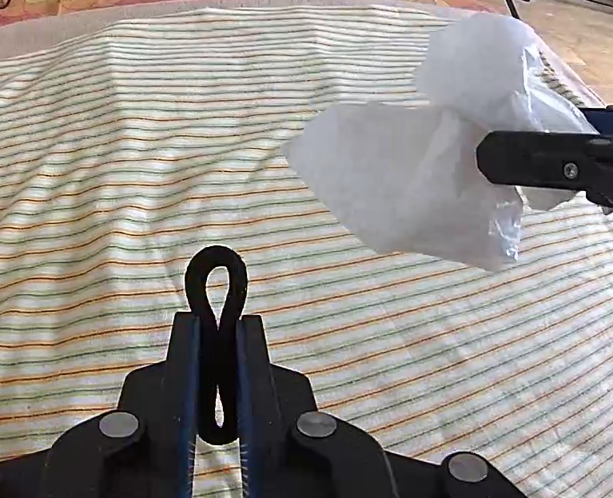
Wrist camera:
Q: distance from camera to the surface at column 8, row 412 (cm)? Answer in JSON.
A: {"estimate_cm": 17.7}
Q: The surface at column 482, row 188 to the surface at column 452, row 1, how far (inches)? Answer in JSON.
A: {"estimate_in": 21.0}
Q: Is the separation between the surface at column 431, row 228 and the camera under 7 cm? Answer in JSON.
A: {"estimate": false}
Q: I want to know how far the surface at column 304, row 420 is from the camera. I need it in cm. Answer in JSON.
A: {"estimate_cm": 8.2}
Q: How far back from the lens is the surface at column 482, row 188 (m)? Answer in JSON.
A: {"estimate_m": 0.174}
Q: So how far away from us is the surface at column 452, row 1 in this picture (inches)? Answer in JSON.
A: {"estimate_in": 23.2}
